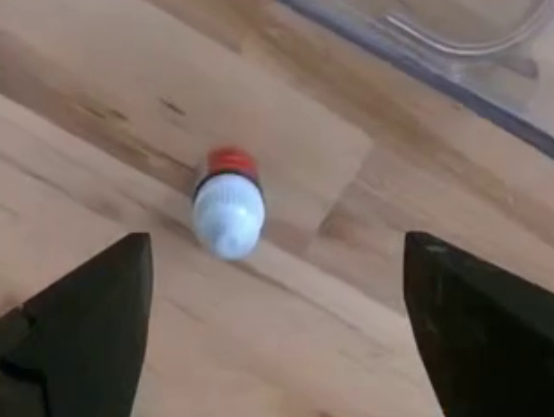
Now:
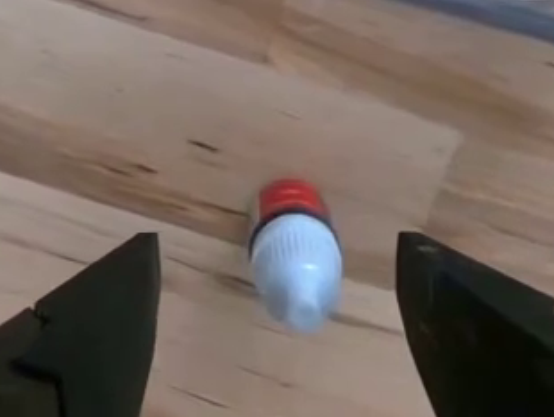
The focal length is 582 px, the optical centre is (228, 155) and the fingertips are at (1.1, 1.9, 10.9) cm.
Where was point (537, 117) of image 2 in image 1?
[432, 141]
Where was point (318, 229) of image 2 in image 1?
[252, 193]
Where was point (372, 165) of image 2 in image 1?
[302, 151]
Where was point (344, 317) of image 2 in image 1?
[251, 269]
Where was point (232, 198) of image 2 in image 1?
[185, 154]
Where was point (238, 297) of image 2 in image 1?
[171, 237]
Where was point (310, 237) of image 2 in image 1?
[244, 192]
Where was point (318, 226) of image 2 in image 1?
[253, 190]
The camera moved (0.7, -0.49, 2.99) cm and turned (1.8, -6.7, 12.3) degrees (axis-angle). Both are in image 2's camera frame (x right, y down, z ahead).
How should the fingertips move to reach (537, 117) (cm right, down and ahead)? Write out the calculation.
Match in image 1: (432, 141)
Lens distortion: small
Corrected for the turn = (432, 141) rotated by (-1.8, 6.7, -12.3) degrees = (505, 106)
Disparity in x = 505 - 537 = -32 px
Pixels from centre = 505 - 228 = 277 px
Depth = (focal length * move right - pixels from centre * move ahead) / disparity = (582 * 0.7 - 277 * 2.99) / (-32) = (407.4 - 828.23) / (-32) = -420.83 / (-32) = 13.2 cm
Right of the camera = (x - centre x) * depth / focal length = (537 - 228) * 13.2 / 582 = 7.0 cm
Down from the camera = (y - centre y) * depth / focal length = (117 - 155) * 13.2 / 582 = -0.9 cm
Offset = (right, down, depth) - fingertips = (7.0, -0.9, 13.2) - (1.1, 1.9, 10.9) = (5.9, -2.8, 2.3) cm
Is that point where the fingertips would close? no
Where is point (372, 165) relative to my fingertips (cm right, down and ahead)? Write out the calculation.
Match in image 1: (302, 151)
Lens distortion: small
Corrected for the turn = (302, 151) rotated by (-1.8, 6.7, -12.3) degrees = (371, 146)
Disparity in y = 146 - 165 = -19 px
Pixels from centre = 146 - 155 = -9 px
Depth = (focal length * move down - pixels from centre * move ahead) / disparity = (582 * (-0.49) - (-9) * 2.99) / (-19) = (-285.18 - (-26.91)) / (-19) = -258.27 / (-19) = 13.6 cm
Right of the camera = (x - centre x) * depth / focal length = (372 - 228) * 13.6 / 582 = 3.4 cm
Down from the camera = (y - centre y) * depth / focal length = (165 - 155) * 13.6 / 582 = 0.2 cm
Offset = (right, down, depth) - fingertips = (3.4, 0.2, 13.6) - (1.1, 1.9, 10.9) = (2.3, -1.7, 2.7) cm
Is that point where the fingertips would close? no
